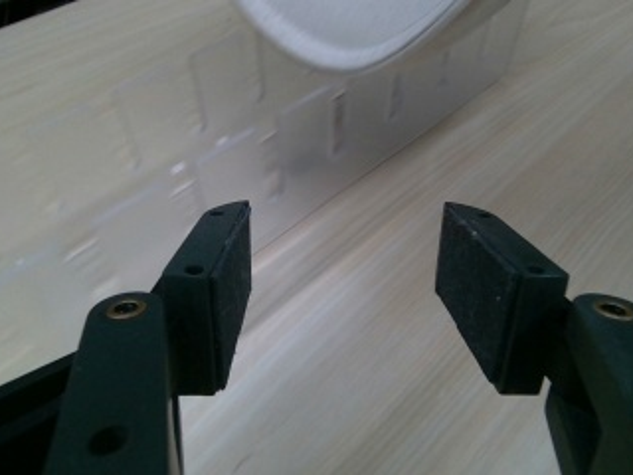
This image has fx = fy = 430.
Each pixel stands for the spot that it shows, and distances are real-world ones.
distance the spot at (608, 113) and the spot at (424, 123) 11.8 centimeters
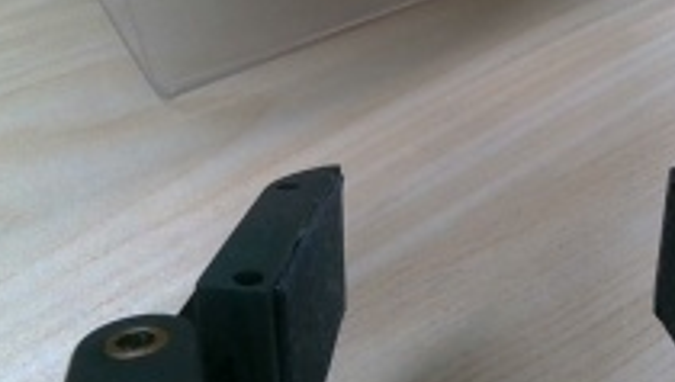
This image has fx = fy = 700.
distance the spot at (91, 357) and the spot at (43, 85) 11.8 centimeters
